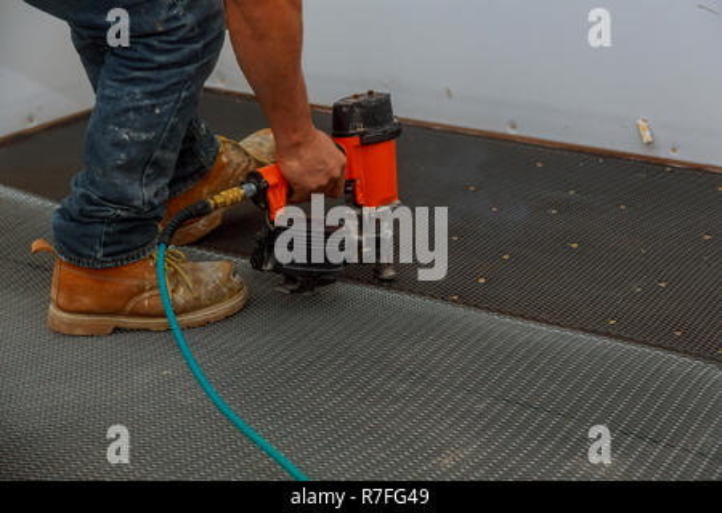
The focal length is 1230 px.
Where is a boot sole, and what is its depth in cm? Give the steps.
Location: (140, 323)
Endpoints: (48, 326), (244, 305)
Size in the image = sqrt((244 - 48)^2 + (326 - 305)^2) = 197 px
True size: about 29.9 cm
Depth = focal length * true size / size in the image = 1230 * 29.9 / 197 = 186.7 cm
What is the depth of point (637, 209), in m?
2.356
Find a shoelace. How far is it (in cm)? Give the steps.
Location: (174, 265)
Endpoints: (166, 250), (191, 290)
Size in the image = sqrt((191 - 166)^2 + (290 - 250)^2) = 47 px
True size: about 7.5 cm
Depth = focal length * true size / size in the image = 1230 * 7.5 / 47 = 196.3 cm
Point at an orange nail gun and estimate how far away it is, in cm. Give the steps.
Location: (361, 189)
Endpoints: (279, 289), (390, 98)
Size in the image = sqrt((390 - 279)^2 + (289 - 98)^2) = 221 px
True size: about 34.7 cm
Depth = focal length * true size / size in the image = 1230 * 34.7 / 221 = 193.1 cm
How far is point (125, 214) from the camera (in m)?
1.772
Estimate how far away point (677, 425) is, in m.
1.645
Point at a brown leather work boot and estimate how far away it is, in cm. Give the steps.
Location: (140, 294)
Endpoints: (50, 298), (246, 290)
Size in the image = sqrt((246 - 50)^2 + (298 - 290)^2) = 196 px
True size: about 29.7 cm
Depth = focal length * true size / size in the image = 1230 * 29.7 / 196 = 186.4 cm
